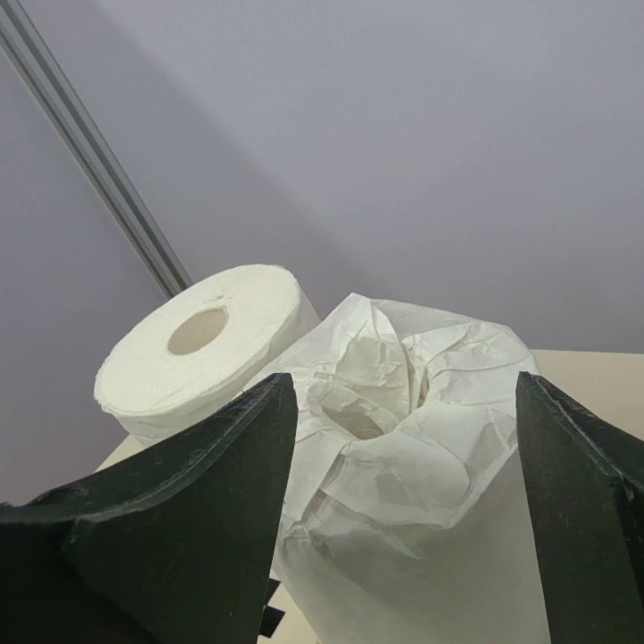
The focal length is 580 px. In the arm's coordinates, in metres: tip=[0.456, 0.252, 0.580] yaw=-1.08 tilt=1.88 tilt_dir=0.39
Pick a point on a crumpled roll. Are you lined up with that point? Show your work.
Crumpled roll: pixel (419, 538)
Going straight down, the gripper lands at: (421, 431)
Gap right in the picture ≈ -0.004 m
Gap up in the picture ≈ -0.026 m
Picture right, in the arm's axes = (cos(yaw), sin(yaw)) = (cos(-1.08), sin(-1.08)) = (0.471, -0.882)
Picture up, in the arm's axes = (-sin(yaw), cos(yaw)) = (0.882, 0.471)
Move = gap right * picture right + gap up * picture up = -0.004 * (0.471, -0.882) + (-0.026) * (0.882, 0.471) = (-0.025, -0.009) m
Goal = tip + move = (0.456, 0.252) + (-0.025, -0.009) = (0.431, 0.243) m
Distance to move = sqrt((-0.025)^2 + (-0.009)^2) = 0.027 m
Lined up (within 0.02 m)? 0.027 >= 0.02, so no
